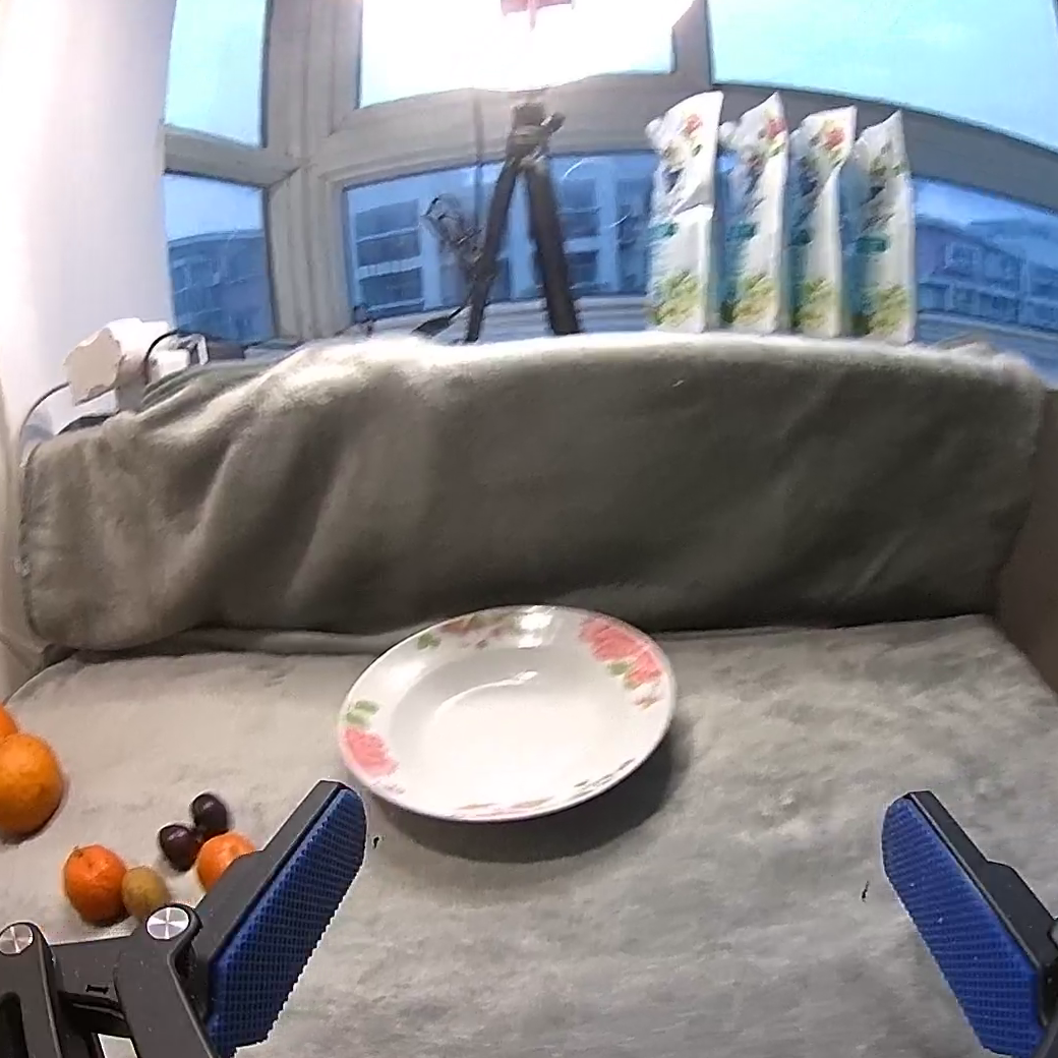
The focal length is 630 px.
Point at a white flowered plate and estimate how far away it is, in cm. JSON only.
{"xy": [510, 712], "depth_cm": 35.5}
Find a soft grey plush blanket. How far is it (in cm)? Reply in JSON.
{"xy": [634, 1039], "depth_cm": 18.7}
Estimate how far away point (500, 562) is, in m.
0.410
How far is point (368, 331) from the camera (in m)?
1.017
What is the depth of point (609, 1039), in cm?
18.7
